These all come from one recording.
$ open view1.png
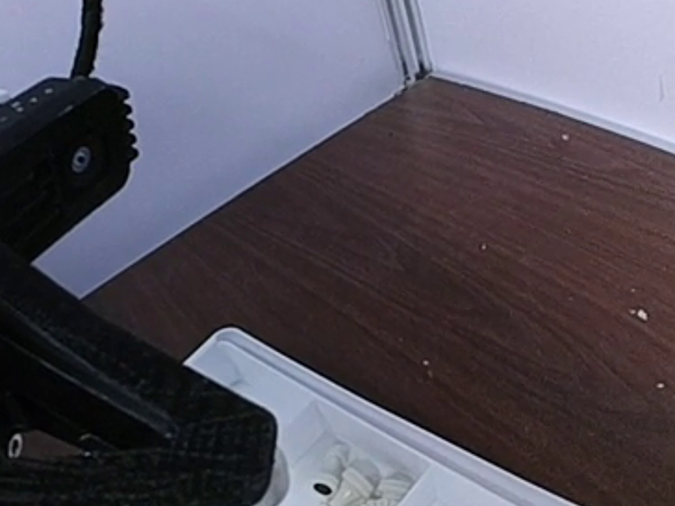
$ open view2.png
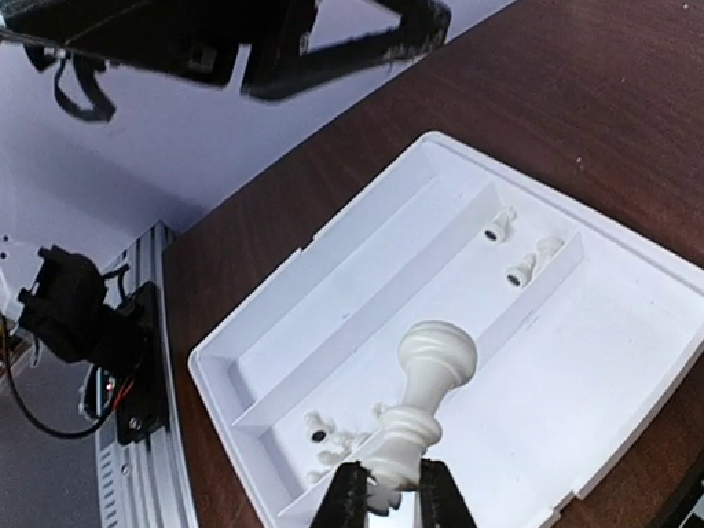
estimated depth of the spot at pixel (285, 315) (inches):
15.5
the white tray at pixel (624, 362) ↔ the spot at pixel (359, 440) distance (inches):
6.7
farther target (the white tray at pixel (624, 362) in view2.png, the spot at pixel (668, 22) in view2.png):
spot at pixel (668, 22) in view2.png
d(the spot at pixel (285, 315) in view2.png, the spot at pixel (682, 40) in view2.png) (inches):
18.3
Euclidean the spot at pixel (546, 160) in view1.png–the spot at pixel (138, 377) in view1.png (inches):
18.9
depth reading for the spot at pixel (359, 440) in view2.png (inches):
11.2
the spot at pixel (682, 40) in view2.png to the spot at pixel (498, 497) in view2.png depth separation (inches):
4.2
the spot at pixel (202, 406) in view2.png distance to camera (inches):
15.4
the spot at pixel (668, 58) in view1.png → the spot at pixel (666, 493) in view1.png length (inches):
14.1
